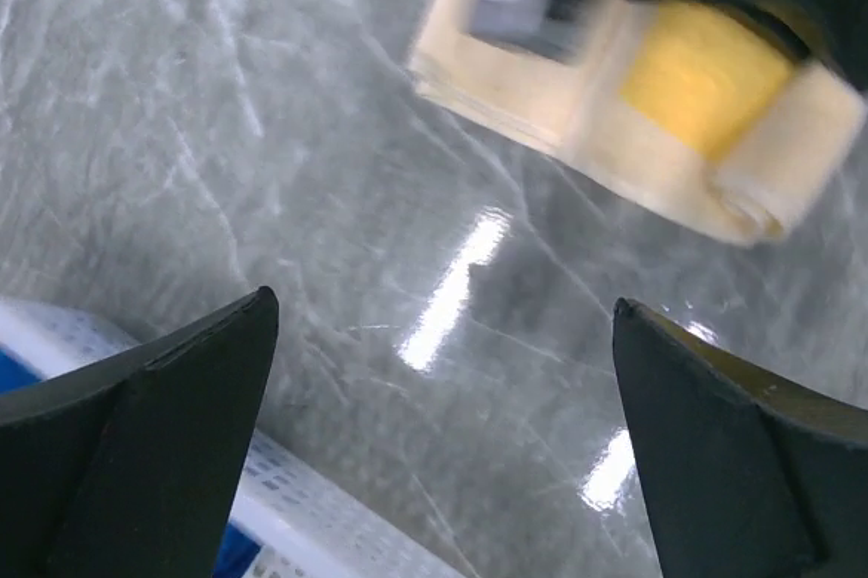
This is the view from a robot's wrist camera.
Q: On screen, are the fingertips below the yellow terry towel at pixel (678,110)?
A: Yes
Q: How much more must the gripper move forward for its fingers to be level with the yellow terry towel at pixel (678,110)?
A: Approx. 12.7 cm
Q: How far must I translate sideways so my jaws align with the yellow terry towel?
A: Right 9.8 cm
